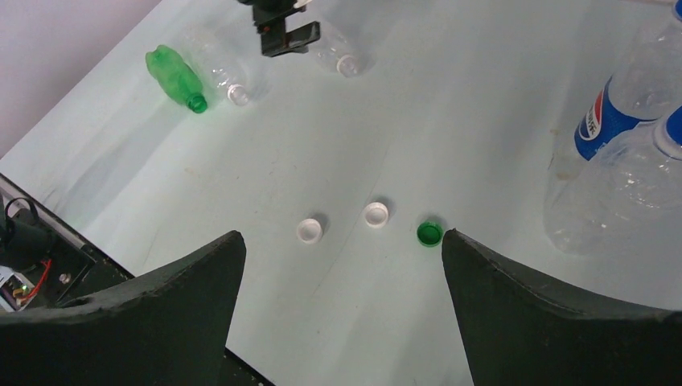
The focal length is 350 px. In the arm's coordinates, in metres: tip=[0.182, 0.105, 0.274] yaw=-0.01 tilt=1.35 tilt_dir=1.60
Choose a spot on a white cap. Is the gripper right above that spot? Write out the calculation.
White cap: at (375, 213)
Going straight down, the gripper lands at: (396, 315)
Gap right in the picture: about -0.018 m
Gap up in the picture: about 0.123 m
Picture right, in the arm's axes = (cos(yaw), sin(yaw)) = (cos(-0.01), sin(-0.01)) = (1.000, -0.010)
Picture up, in the arm's axes = (-sin(yaw), cos(yaw)) = (0.010, 1.000)
Move = gap right * picture right + gap up * picture up = -0.018 * (1.000, -0.010) + 0.123 * (0.010, 1.000) = (-0.017, 0.123) m
Target = tip + move = (0.182, 0.105) + (-0.017, 0.123) = (0.165, 0.228) m
Distance to move = sqrt((-0.017)^2 + 0.123^2) = 0.124 m
Lined up (within 0.02 m)? 0.124 >= 0.02, so no
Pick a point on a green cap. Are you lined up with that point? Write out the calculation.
Green cap: at (429, 231)
Going straight down, the gripper lands at: (396, 315)
Gap right in the picture: about 0.046 m
Gap up in the picture: about 0.093 m
Picture right, in the arm's axes = (cos(yaw), sin(yaw)) = (cos(-0.01), sin(-0.01)) = (1.000, -0.010)
Picture up, in the arm's axes = (-sin(yaw), cos(yaw)) = (0.010, 1.000)
Move = gap right * picture right + gap up * picture up = 0.046 * (1.000, -0.010) + 0.093 * (0.010, 1.000) = (0.047, 0.093) m
Target = tip + move = (0.182, 0.105) + (0.047, 0.093) = (0.229, 0.198) m
Distance to move = sqrt(0.047^2 + 0.093^2) = 0.104 m
Lined up (within 0.02 m)? 0.104 >= 0.02, so no
